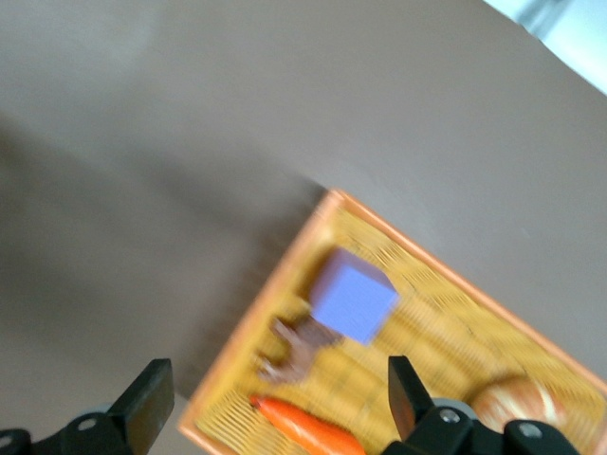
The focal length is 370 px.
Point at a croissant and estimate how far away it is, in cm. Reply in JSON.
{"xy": [517, 403], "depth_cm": 38.9}
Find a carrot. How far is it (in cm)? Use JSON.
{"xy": [303, 427], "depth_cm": 40.2}
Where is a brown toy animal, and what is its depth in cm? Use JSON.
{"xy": [300, 346], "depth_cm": 37.9}
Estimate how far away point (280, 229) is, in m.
0.398
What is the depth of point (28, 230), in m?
0.385
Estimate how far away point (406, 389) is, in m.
0.121
